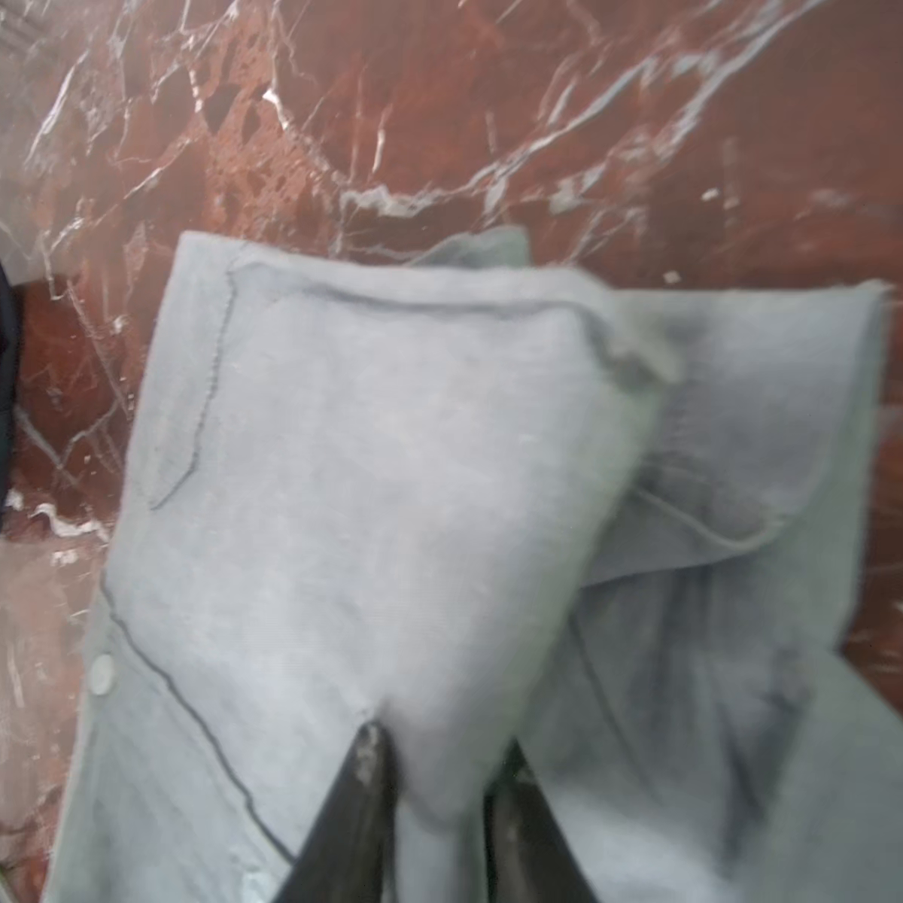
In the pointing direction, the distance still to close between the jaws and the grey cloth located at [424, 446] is 2.6 cm.
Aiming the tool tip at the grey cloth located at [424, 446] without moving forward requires 0.0 cm to the right and 4.5 cm up.
